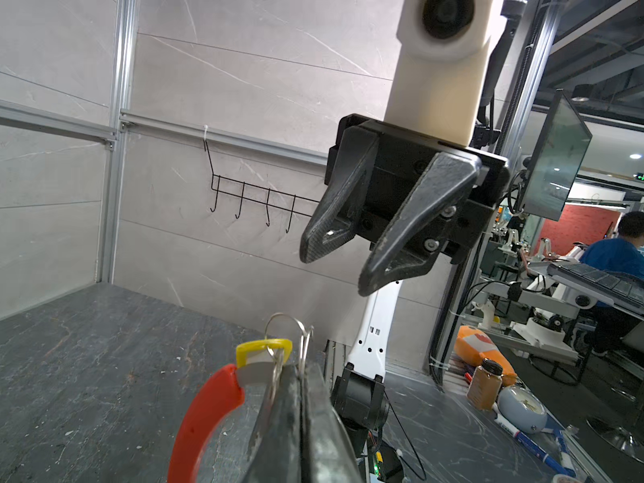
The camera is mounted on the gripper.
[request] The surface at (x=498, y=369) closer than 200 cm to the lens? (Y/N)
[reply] Y
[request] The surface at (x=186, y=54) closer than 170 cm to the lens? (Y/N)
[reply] Y
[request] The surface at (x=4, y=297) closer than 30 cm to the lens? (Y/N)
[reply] N
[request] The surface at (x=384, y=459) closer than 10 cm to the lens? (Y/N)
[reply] Y
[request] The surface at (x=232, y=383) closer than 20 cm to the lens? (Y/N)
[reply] Y
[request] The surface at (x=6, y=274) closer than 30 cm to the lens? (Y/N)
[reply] N
